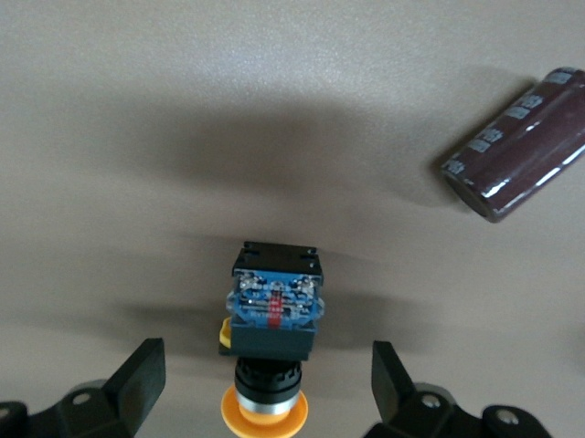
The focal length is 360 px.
Q: If your gaze crosses the photo side to side and lands on the dark maroon cylinder at (515, 141) later than the yellow button at (271, 342), which edge is it heading toward, right or left? Format: JSON
A: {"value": "right"}
Q: If crop_x is updated from the yellow button at (271, 342)'s center x to the dark maroon cylinder at (515, 141)'s center x, does the crop move toward the left or right? Format: JSON
A: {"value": "right"}
Q: If someone viewed this photo upside down, would the yellow button at (271, 342) look higher than the dark maroon cylinder at (515, 141) to them? Format: JSON
A: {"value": "yes"}
